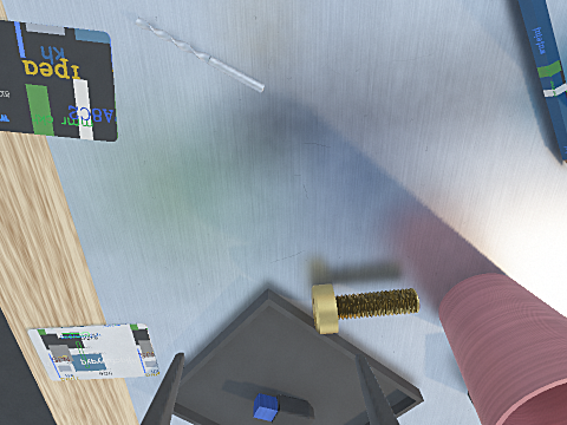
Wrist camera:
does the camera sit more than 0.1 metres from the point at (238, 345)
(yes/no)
yes
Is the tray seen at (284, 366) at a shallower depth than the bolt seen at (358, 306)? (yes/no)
no
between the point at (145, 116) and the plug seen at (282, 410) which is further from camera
the plug seen at (282, 410)
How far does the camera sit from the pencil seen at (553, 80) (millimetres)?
approx. 184 millimetres
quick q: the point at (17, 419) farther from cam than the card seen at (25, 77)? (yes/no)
yes
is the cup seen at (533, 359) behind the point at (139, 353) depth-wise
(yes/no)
no
